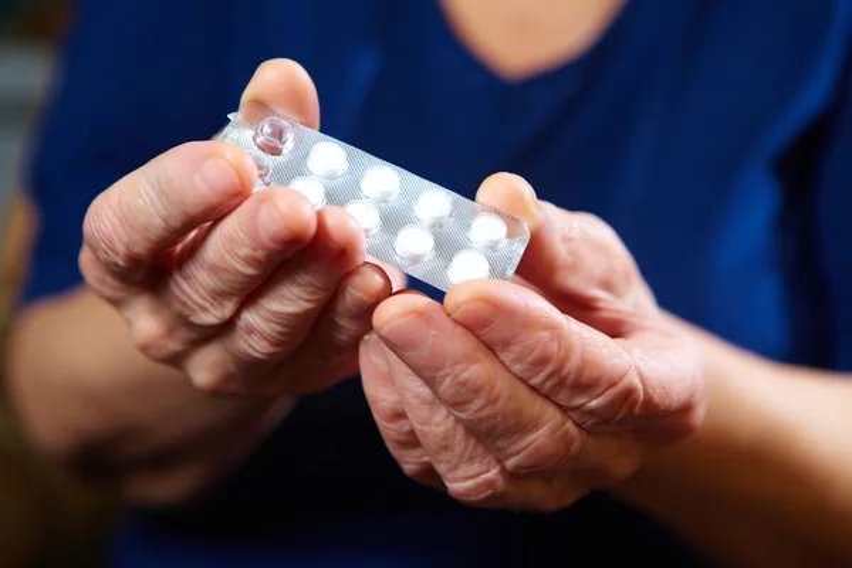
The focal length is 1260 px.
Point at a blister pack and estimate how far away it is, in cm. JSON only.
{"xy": [386, 205], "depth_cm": 33.9}
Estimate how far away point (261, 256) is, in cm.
29.8
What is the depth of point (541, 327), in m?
0.296
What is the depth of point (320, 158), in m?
0.338
